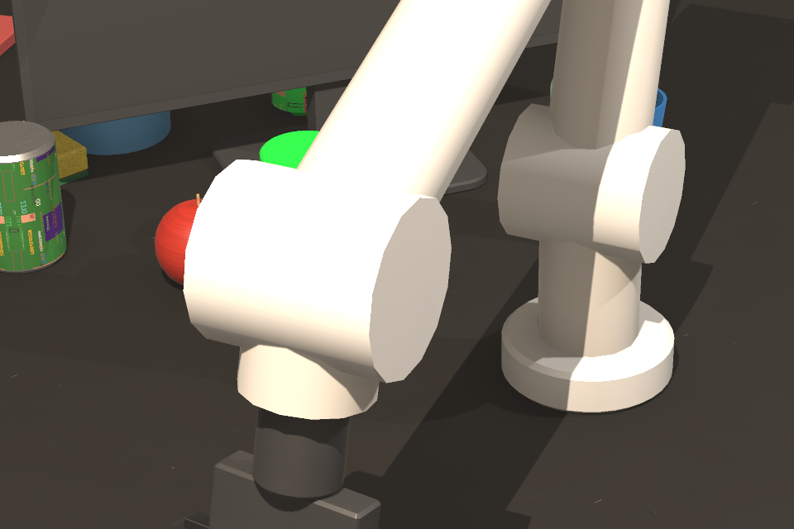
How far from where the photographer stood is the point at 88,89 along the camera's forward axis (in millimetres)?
1790

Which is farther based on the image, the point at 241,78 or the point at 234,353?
the point at 241,78

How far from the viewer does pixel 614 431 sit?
1.548 meters

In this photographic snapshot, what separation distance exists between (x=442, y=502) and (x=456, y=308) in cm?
26.5

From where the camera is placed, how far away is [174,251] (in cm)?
170.2

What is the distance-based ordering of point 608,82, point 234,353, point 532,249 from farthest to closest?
point 532,249
point 234,353
point 608,82

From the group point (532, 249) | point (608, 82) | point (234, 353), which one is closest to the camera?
point (608, 82)

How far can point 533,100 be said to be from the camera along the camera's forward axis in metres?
2.043

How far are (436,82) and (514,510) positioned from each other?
0.414 m

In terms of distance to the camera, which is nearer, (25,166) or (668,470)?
(668,470)

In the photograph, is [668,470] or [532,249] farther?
[532,249]

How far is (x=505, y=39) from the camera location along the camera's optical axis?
1206mm

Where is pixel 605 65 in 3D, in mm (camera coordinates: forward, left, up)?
(1482, -147, 140)

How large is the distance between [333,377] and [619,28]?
475mm

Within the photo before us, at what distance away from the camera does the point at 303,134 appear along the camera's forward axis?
1.774 m

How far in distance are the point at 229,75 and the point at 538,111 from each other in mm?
391

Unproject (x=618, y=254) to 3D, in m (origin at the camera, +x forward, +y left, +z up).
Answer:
(1.518, -0.159, 0.007)

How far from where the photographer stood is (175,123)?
201.3 centimetres

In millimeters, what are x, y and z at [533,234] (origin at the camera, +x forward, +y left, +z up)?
(1540, -100, 22)

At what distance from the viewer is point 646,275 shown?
174.6 centimetres

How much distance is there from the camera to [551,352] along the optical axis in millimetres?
1579

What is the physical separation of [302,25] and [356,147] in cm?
72.8

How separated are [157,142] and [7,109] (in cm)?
17.2
